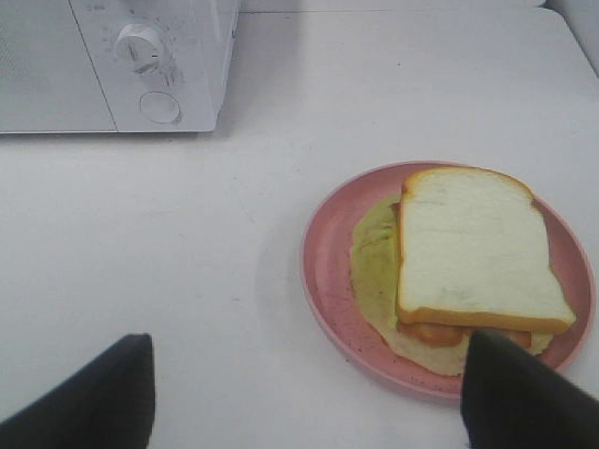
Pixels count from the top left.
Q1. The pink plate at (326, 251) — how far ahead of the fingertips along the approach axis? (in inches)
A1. 11.8 inches

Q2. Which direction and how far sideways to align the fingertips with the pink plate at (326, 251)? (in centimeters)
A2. 2.0 centimeters right

